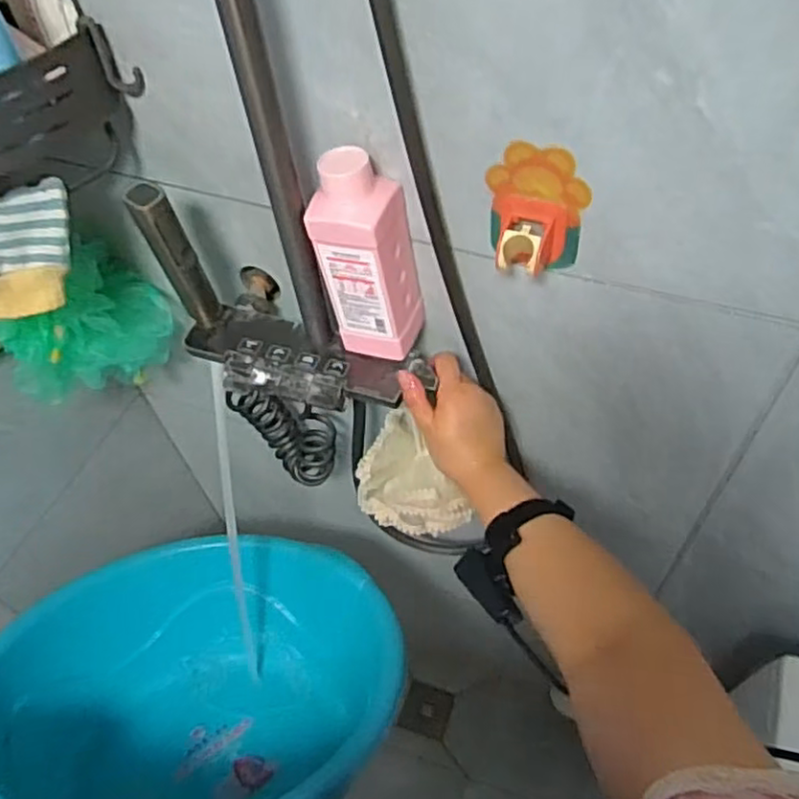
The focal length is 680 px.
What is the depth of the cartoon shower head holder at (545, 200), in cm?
51.0
